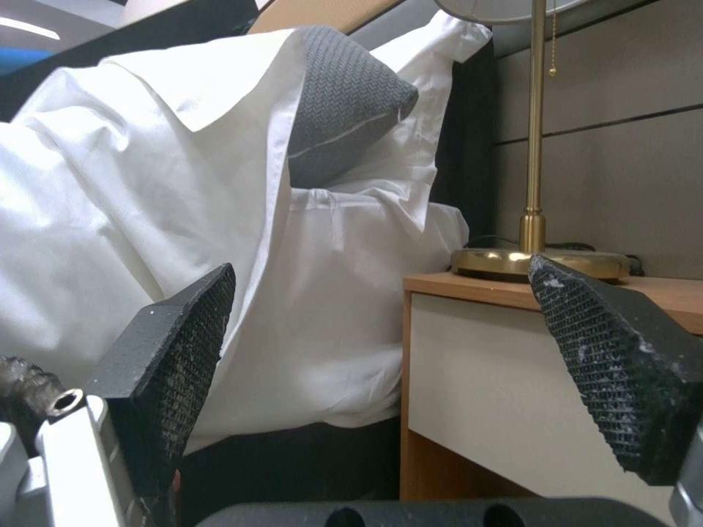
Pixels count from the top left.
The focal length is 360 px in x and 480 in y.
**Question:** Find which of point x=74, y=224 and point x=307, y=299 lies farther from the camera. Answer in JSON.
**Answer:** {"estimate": "point x=307, y=299"}

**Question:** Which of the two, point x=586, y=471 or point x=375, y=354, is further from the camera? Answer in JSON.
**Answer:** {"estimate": "point x=375, y=354"}

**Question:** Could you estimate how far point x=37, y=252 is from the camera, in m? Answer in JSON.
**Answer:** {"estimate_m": 0.222}

